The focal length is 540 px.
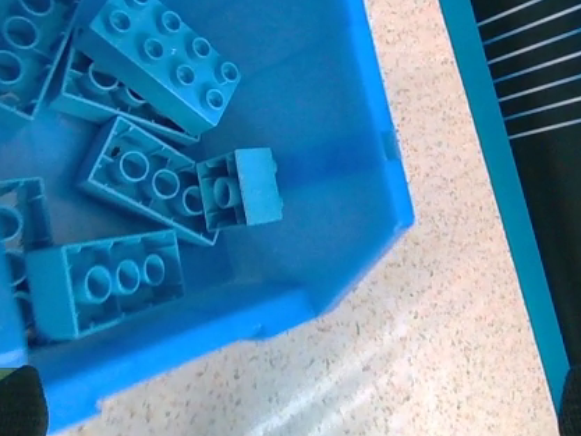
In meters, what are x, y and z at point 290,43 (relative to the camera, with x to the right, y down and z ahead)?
(0.000, -0.073, 0.224)

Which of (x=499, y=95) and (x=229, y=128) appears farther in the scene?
(x=499, y=95)

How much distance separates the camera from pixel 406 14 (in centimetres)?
41.6

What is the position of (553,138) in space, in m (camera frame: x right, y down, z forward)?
(0.239, -0.072, 0.486)

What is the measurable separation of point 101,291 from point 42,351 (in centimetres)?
2.8

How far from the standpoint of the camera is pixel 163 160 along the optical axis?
24.3cm

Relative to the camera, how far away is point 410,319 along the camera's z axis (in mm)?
372

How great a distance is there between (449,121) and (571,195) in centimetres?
15.1

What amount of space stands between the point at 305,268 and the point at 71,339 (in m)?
0.099

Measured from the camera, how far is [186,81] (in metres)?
0.224

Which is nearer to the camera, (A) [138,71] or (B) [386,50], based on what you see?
(A) [138,71]

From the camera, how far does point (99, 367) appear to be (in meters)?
0.181

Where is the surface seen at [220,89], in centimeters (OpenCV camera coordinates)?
(-3.0, -5.6, 23.5)

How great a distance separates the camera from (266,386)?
0.952ft

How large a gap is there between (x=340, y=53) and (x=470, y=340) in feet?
0.944

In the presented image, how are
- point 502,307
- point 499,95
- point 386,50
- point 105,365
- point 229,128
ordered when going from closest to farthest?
1. point 105,365
2. point 229,128
3. point 386,50
4. point 502,307
5. point 499,95

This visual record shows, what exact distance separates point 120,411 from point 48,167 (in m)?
0.109

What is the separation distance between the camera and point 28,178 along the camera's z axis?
0.200 m

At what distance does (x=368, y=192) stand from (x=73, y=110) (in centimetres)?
12.4

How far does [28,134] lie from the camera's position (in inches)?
8.68

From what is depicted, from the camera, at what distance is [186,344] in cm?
20.3

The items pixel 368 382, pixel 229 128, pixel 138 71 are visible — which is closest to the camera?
pixel 138 71

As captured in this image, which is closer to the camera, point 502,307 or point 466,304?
point 466,304
